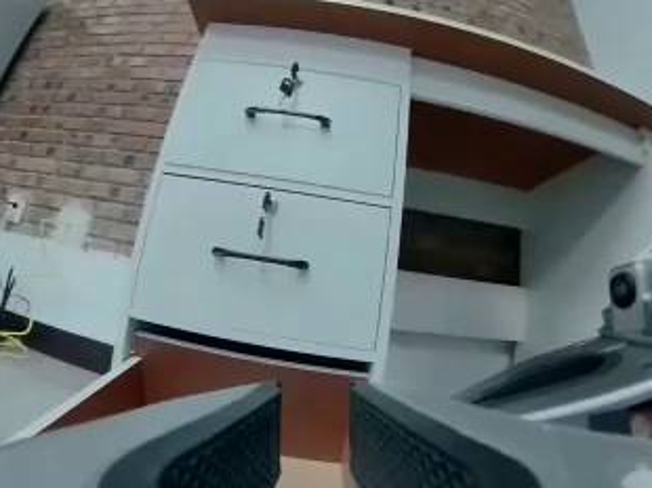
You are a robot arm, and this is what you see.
Q1. With the gripper opened to 34 centimeters, will the drawer at <198, 289> fit between the fingers?
A) Yes B) No
A1. A

Q2. Before I go further, how long is the drawer at <198, 289>?
A) 29.9 centimeters B) 17.2 centimeters C) 9.9 centimeters
A2. A

